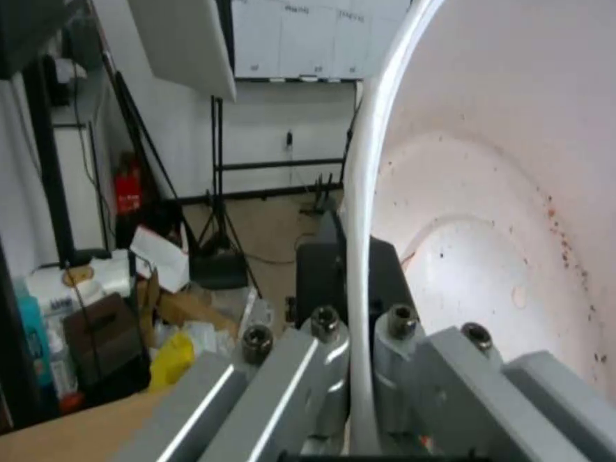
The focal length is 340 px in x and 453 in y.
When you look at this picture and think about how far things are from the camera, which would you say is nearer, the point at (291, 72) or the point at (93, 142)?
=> The point at (93, 142).
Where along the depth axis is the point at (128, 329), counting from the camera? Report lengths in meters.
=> 0.85 m.
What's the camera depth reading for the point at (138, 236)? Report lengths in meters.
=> 1.71 m.
